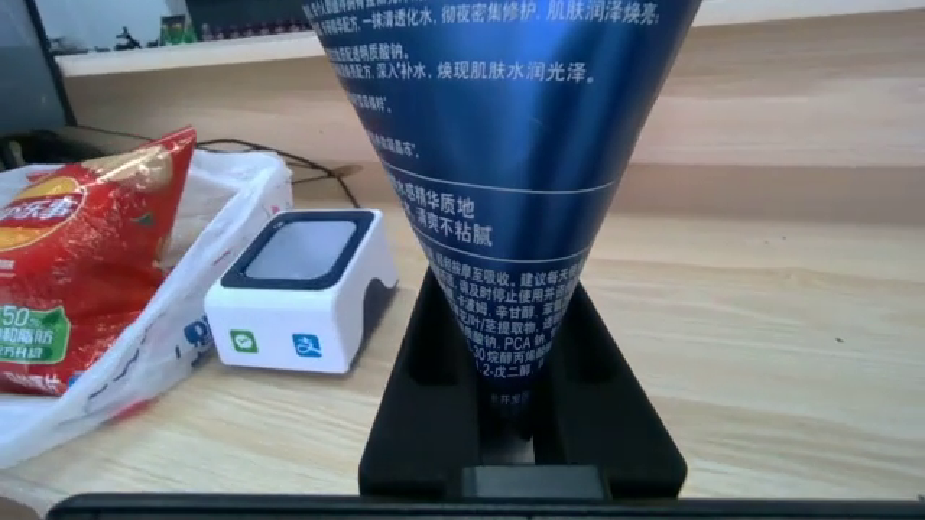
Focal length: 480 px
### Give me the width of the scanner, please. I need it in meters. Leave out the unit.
0.126

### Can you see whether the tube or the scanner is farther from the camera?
scanner

